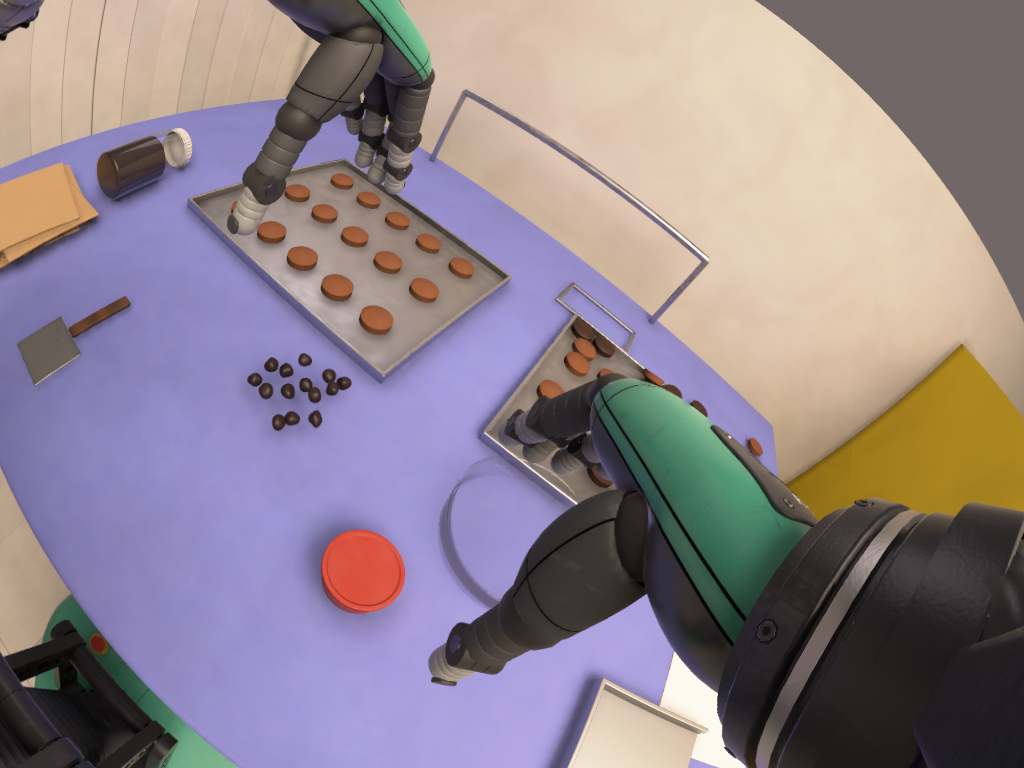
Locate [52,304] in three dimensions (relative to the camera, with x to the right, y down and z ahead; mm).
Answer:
(-726, -126, 404)

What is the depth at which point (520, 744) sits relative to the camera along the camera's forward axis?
40.7cm

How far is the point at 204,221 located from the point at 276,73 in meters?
1.47

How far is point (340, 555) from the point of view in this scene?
422 mm

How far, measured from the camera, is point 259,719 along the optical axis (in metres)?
0.30

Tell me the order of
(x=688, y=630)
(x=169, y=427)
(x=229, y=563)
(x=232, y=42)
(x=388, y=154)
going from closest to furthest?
(x=688, y=630) → (x=388, y=154) → (x=229, y=563) → (x=169, y=427) → (x=232, y=42)

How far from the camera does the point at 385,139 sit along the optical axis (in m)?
0.25

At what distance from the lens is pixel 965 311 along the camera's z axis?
0.94 meters

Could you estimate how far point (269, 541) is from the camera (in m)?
0.43

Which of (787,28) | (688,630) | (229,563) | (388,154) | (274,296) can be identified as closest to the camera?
(688,630)

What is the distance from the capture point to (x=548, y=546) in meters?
0.10

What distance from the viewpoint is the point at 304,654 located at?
1.227ft

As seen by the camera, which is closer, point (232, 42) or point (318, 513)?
point (318, 513)

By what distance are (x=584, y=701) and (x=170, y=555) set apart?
55.0 cm

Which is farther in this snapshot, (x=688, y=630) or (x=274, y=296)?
(x=274, y=296)

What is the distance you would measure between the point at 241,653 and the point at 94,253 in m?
0.70

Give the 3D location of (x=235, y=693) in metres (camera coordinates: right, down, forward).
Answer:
(-0.286, 0.320, 0.306)

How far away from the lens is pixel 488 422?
726 millimetres

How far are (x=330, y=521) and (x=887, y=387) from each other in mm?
1823

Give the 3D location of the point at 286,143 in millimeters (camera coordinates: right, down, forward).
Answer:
(-100, -107, 155)

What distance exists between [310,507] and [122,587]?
0.862ft

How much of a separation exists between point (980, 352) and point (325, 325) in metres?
2.10

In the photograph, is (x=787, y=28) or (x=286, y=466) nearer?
(x=286, y=466)
